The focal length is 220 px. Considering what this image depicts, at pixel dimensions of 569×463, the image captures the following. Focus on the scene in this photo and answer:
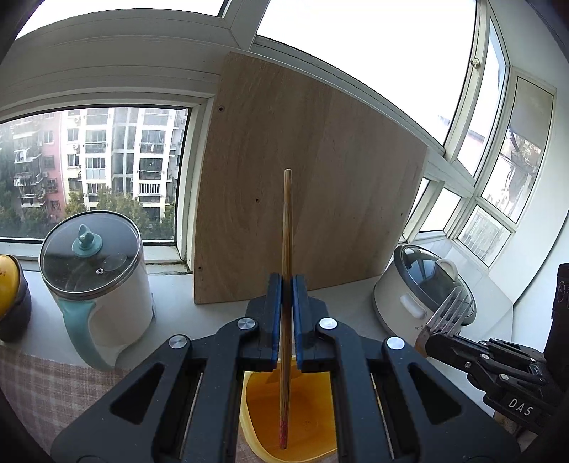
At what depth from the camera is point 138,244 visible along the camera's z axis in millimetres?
239

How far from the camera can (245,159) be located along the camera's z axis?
0.952ft

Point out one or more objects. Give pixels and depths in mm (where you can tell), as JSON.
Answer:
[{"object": "fork", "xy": [450, 310]}, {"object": "teal handle", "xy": [76, 326]}, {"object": "wooden chopstick", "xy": [286, 228]}, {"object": "yellow container", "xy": [305, 409], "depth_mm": 243}]

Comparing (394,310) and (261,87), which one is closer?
(261,87)

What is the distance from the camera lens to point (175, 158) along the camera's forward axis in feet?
1.133

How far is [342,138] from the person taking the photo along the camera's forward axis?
0.344 meters

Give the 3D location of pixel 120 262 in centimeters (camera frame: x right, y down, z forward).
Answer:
(-19.6, 4.4, 20.4)

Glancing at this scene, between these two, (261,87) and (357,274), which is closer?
(261,87)

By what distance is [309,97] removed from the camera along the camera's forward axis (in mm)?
286

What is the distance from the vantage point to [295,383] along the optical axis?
24.7 centimetres

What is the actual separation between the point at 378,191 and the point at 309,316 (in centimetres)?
42.6

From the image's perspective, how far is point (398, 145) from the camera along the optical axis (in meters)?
0.417

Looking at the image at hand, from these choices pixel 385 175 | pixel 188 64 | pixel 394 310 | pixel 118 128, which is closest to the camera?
pixel 188 64

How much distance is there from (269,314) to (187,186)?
12.51 inches

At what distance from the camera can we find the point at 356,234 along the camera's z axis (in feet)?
1.555

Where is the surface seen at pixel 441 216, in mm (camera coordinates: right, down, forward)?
(1003, -53, 1143)

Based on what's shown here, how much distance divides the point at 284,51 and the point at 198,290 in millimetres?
443

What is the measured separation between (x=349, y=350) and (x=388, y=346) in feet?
0.049
